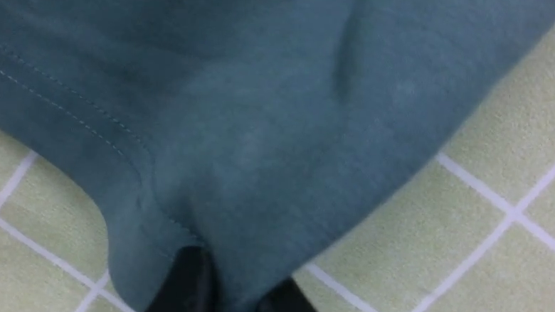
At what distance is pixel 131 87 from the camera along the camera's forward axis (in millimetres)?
168

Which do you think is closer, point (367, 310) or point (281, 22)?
point (281, 22)

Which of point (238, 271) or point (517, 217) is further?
point (517, 217)

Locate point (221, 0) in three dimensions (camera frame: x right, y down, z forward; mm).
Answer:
(-14, -39, 158)

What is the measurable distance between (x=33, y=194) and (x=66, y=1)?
0.060 meters

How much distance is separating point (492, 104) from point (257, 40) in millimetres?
68

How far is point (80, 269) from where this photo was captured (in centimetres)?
19.5

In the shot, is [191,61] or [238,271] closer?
[238,271]

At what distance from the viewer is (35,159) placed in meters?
0.184

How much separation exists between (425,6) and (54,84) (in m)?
0.097

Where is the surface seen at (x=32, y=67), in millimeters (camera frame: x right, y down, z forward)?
(-66, -24, 168)

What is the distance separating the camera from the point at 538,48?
0.174 metres

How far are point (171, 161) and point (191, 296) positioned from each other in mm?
68

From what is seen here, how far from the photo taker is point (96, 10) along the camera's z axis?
16.3cm

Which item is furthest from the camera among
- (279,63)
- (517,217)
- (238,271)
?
(517,217)

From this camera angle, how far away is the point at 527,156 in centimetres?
18.3

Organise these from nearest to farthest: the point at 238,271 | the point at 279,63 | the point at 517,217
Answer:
the point at 238,271 → the point at 279,63 → the point at 517,217

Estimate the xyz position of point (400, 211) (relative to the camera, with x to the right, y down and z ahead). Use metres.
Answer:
(0.035, 0.016, 0.187)

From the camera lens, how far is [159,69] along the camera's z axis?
0.542 ft

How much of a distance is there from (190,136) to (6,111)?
5.8cm

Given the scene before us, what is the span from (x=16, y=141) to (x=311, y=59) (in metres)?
0.093

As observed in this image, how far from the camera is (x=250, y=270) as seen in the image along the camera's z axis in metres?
0.104

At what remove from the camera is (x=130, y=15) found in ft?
0.533
